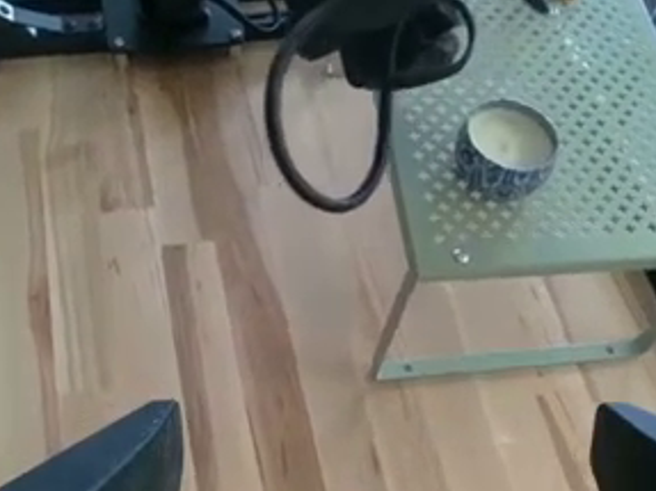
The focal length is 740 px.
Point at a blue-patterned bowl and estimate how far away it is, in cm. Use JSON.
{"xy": [504, 176], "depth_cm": 45.9}
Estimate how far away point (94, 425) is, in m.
0.533
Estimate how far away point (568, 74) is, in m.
0.541
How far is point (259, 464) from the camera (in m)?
0.533
